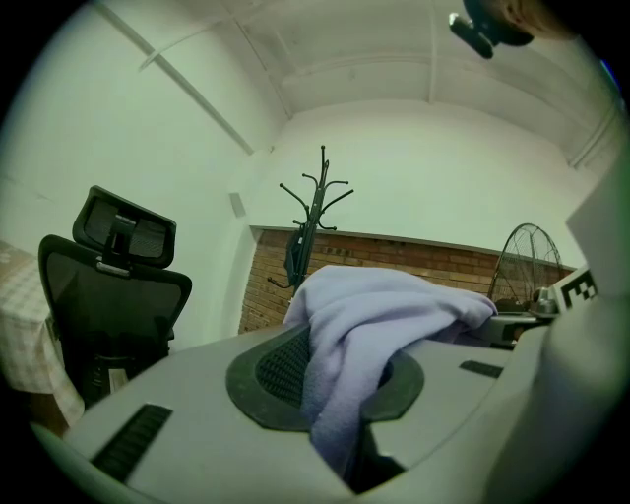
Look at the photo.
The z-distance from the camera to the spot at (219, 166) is 100.9 centimeters.
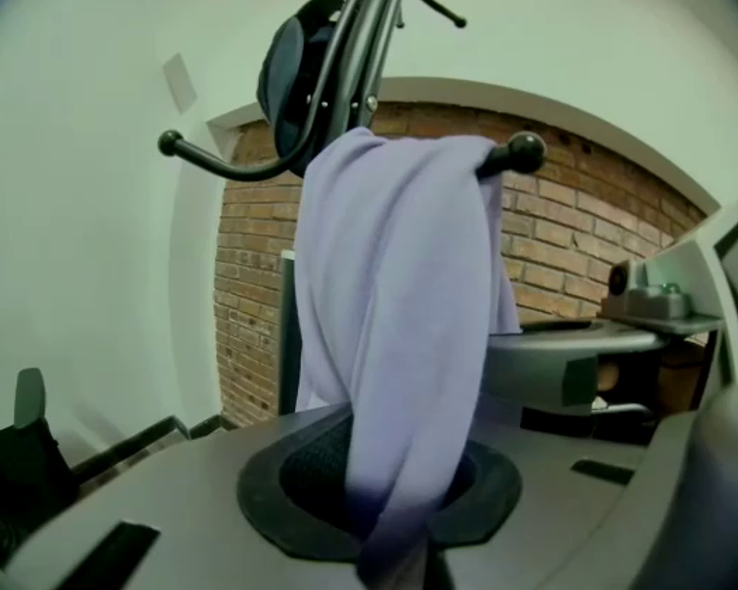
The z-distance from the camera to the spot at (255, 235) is 68.5 centimeters.
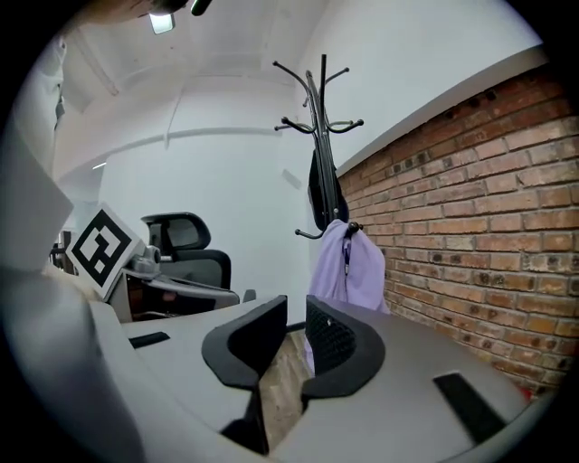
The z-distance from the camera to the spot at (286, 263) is 123.4 centimeters.
